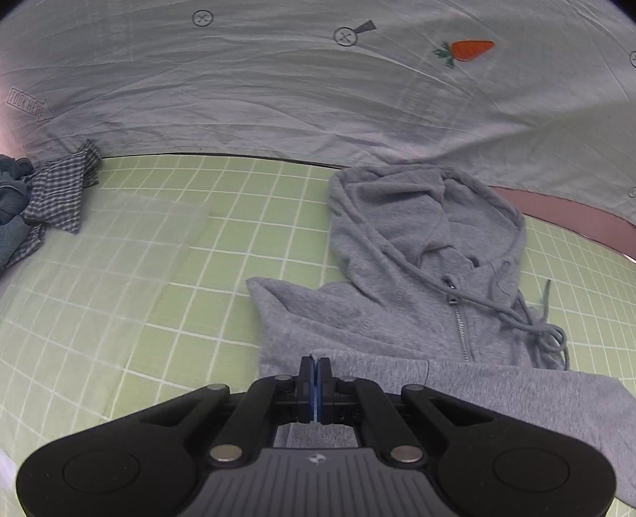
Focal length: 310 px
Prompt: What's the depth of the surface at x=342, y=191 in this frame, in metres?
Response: Somewhere near 0.320m.

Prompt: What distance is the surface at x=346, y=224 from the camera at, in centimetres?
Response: It's 28.9cm away.

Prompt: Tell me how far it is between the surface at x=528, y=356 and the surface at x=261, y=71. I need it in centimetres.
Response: Close to 44.3cm.

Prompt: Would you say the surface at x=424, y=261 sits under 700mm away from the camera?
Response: Yes

